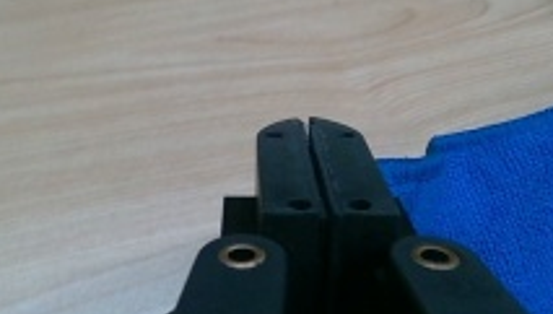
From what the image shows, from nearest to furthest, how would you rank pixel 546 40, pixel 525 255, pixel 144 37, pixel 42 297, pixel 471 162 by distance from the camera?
pixel 42 297 → pixel 525 255 → pixel 471 162 → pixel 144 37 → pixel 546 40

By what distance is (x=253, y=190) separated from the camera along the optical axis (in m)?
0.199

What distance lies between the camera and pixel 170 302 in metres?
0.170

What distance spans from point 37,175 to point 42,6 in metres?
0.100

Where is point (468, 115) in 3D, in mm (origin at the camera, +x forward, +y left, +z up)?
(233, -78, 17)

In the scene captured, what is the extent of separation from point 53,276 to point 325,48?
0.149 metres

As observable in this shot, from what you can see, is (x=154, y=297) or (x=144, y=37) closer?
(x=154, y=297)

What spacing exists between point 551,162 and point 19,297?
0.187m

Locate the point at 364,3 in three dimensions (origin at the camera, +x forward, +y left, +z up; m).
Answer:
(0.278, -0.043, 0.076)

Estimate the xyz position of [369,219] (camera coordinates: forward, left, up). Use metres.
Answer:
(0.081, -0.013, -0.009)

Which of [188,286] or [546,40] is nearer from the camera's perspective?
[188,286]

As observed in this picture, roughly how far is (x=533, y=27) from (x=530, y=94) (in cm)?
5.2

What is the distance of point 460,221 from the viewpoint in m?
0.194

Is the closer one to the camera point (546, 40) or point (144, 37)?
point (144, 37)

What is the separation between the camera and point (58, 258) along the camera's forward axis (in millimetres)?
175

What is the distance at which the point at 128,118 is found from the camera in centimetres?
21.6

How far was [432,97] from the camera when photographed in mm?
238

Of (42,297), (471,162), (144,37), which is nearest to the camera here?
(42,297)

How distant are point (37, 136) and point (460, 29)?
19.6cm

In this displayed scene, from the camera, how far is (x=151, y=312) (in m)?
0.167

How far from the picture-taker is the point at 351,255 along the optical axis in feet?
0.272

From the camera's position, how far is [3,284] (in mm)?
168

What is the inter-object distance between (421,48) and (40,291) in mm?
188
